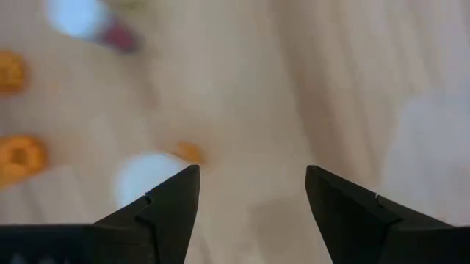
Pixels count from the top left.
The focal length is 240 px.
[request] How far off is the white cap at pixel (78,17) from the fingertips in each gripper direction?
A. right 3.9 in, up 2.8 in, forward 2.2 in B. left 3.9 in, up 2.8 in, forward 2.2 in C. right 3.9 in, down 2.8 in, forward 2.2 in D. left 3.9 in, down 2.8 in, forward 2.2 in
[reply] B. left 3.9 in, up 2.8 in, forward 2.2 in
